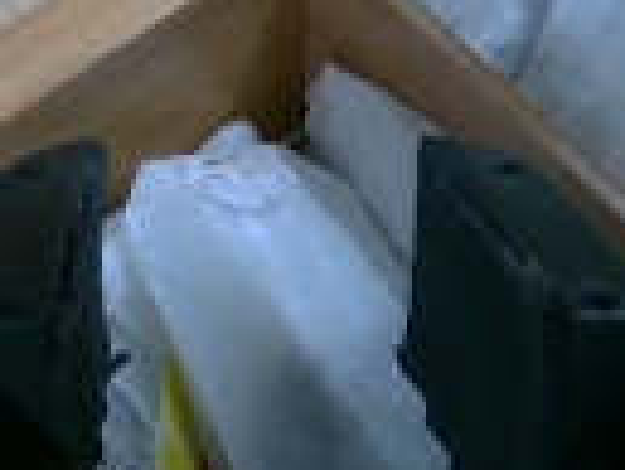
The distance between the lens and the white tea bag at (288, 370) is 0.129m.
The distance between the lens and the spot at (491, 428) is 0.082m.
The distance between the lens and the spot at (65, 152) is 0.094m.
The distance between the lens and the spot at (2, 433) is 0.070m.
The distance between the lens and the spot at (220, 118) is 0.148m.
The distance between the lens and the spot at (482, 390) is 0.084m.
